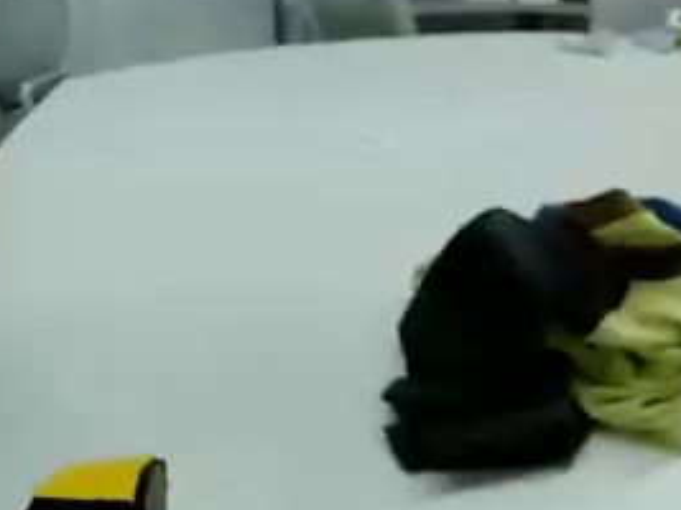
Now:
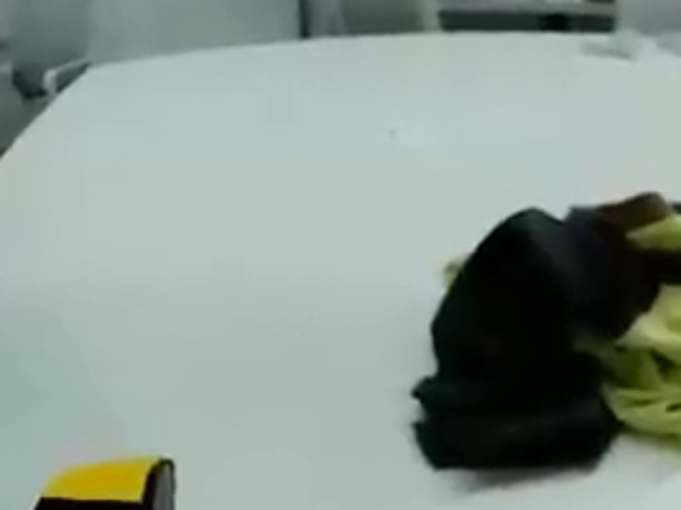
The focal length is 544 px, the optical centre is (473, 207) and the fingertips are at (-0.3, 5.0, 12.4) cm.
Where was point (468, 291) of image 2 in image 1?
[434, 294]
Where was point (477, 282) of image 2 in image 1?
[444, 284]
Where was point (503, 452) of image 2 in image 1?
[476, 453]
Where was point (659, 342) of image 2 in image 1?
[630, 339]
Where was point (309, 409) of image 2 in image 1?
[283, 414]
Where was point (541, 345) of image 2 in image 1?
[512, 345]
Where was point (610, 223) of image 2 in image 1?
[579, 220]
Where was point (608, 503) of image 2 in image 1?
[584, 501]
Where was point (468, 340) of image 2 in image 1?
[436, 342]
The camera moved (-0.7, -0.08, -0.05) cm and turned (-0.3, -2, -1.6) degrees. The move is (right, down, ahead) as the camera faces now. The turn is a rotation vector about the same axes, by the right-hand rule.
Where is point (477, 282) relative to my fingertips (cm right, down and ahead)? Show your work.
Match in image 1: (444, 284)
Lens distortion: small
Corrected for the turn = (444, 284) rotated by (0.3, 2, 1.6) degrees = (461, 280)
Disparity in x = 461 - 477 = -16 px
Pixels from centre = 461 - 473 = -12 px
Depth = (focal length * move right - pixels from centre * move ahead) / disparity = (544 * (-0.7) - (-12) * (-0.05)) / (-16) = (-380.8 - 0.6) / (-16) = -381.4 / (-16) = 23.8 cm
Right of the camera = (x - centre x) * depth / focal length = (477 - 473) * 23.8 / 544 = 0.2 cm
Down from the camera = (y - centre y) * depth / focal length = (282 - 207) * 23.8 / 544 = 3.3 cm
Offset = (right, down, depth) - fingertips = (0.2, 3.3, 23.8) - (-0.3, 5.0, 12.4) = (0.5, -1.7, 11.4) cm
Between the fingers? no
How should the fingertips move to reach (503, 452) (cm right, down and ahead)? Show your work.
Match in image 1: (476, 453)
Lens distortion: too large to triangulate
Depth by eye ~ 21.1 cm
Right of the camera ~ 1.3 cm
Down from the camera ~ 10.2 cm
Offset = (right, down, depth) - fingertips = (1.3, 10.2, 21.1) - (-0.3, 5.0, 12.4) = (1.6, 5.2, 8.7) cm
Between the fingers? no
